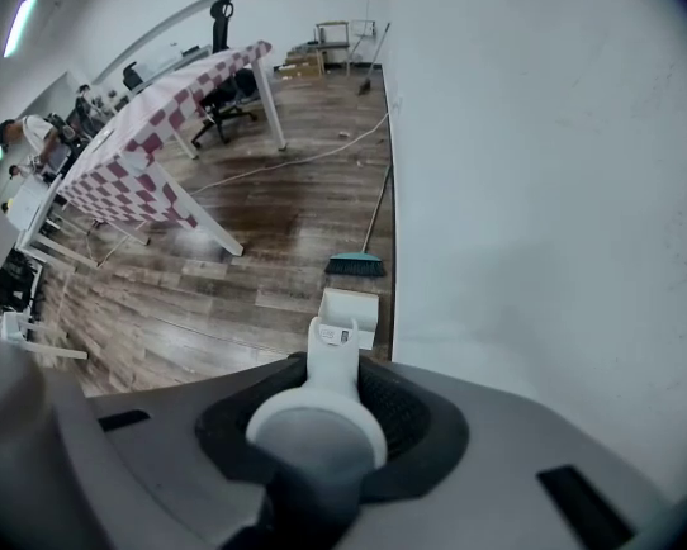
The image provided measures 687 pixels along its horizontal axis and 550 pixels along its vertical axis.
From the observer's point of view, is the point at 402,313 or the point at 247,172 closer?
the point at 402,313

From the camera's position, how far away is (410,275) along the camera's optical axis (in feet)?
2.123

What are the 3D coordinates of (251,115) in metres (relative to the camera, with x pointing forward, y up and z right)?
(1.372, 1.505, -0.861)

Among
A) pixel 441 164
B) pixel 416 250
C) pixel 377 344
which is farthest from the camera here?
pixel 377 344

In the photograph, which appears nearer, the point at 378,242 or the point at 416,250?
the point at 416,250

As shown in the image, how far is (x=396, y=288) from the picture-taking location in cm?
80.2

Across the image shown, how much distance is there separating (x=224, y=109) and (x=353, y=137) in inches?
61.79

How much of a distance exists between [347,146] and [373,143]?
7.39 inches

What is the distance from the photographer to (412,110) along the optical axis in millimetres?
637

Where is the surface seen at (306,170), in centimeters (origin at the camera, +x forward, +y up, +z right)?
(114.3, 68.7, -24.3)

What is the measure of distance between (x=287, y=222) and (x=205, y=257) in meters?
0.532

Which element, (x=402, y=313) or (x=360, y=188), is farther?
(x=360, y=188)

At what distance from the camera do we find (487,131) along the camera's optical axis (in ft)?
0.760

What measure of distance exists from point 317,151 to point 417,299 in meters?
1.216

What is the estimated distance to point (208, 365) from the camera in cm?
78.9

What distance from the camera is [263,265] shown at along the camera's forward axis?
94.6 centimetres

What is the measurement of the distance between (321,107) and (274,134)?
724 millimetres

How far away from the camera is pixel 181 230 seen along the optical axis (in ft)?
3.428

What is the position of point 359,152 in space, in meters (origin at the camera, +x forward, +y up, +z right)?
(1.182, 0.845, 0.115)

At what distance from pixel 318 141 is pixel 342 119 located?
36.2 cm

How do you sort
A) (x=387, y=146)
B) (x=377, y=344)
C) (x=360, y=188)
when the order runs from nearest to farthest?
1. (x=377, y=344)
2. (x=360, y=188)
3. (x=387, y=146)

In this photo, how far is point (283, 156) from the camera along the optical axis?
3.944 feet

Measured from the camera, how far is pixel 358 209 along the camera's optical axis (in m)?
1.031
